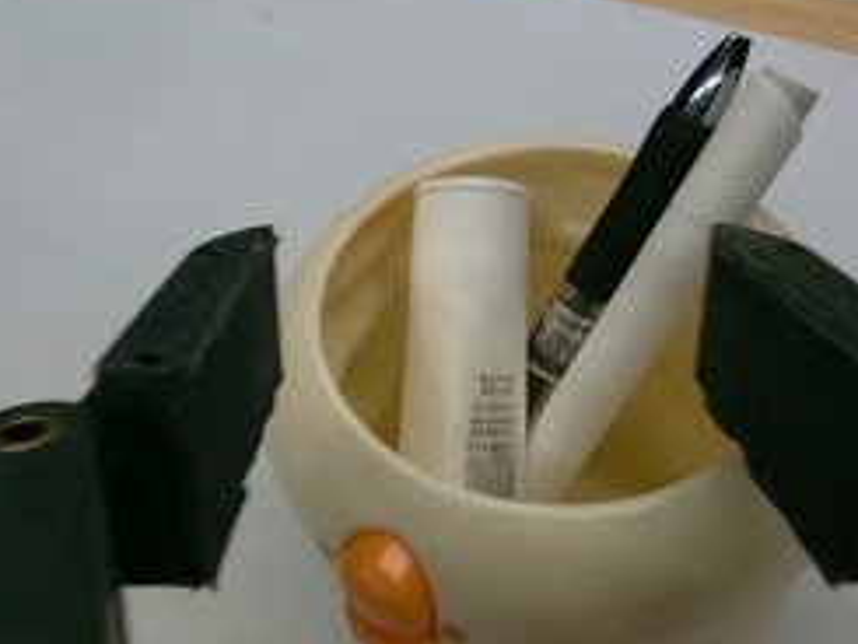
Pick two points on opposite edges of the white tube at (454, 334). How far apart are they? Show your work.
Physical size ≈ 2.2 cm
Edge pixels: (407, 333), (526, 337)
Size in pixels = √((526 − 407)² + (337 − 333)²) = 119 px
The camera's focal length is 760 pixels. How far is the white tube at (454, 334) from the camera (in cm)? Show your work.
Distance = focal length × physical size ÷ size in pixels = 760 × 2.2 ÷ 119 = 14.1 cm
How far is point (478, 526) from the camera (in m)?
0.10
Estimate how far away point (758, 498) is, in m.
0.09
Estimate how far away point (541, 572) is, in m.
0.10
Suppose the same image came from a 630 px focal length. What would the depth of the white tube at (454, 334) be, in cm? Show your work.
Distance = focal length × physical size ÷ size in pixels = 630 × 2.2 ÷ 119 = 11.6 cm
